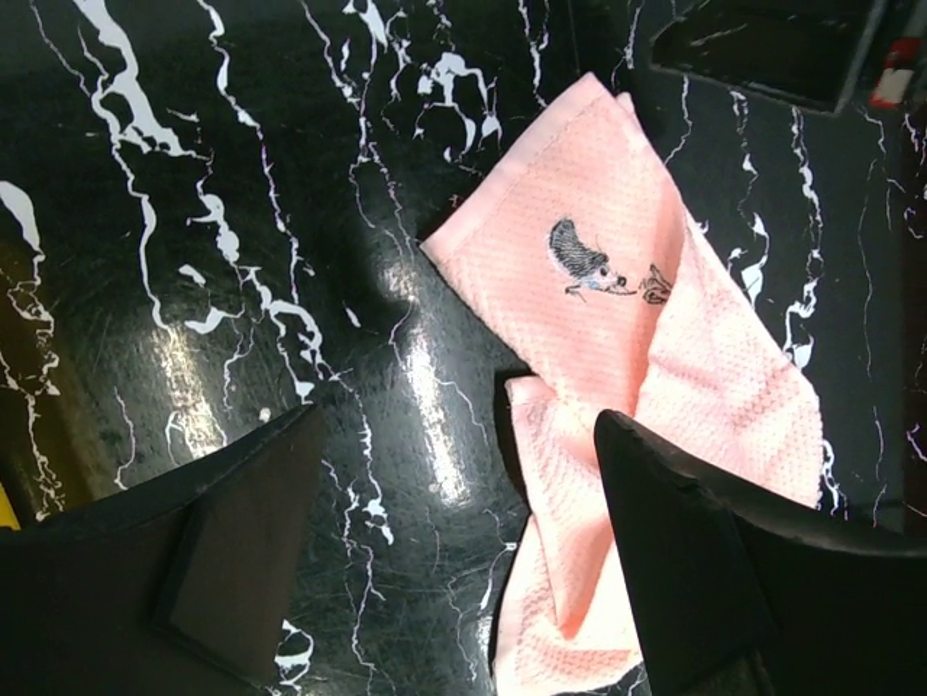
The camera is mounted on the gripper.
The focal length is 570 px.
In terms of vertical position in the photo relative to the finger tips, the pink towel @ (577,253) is further up.
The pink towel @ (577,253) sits 0.15m from the gripper's fingertips.
